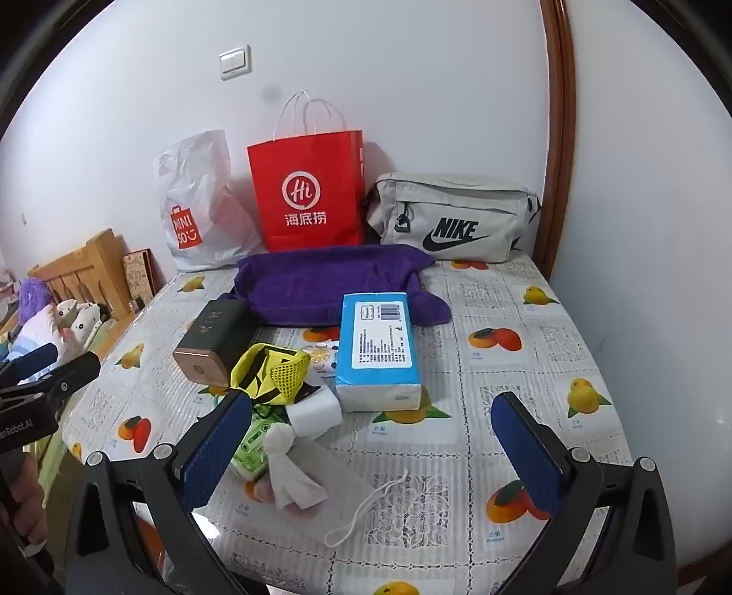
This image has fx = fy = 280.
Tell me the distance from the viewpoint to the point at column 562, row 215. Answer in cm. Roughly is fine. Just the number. 59
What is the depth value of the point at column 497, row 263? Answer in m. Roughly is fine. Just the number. 0.59
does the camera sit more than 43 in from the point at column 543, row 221 Nope
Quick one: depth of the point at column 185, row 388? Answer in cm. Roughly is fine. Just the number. 33
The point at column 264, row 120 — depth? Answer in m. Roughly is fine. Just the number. 0.55
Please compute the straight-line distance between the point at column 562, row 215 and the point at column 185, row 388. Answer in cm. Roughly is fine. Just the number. 89
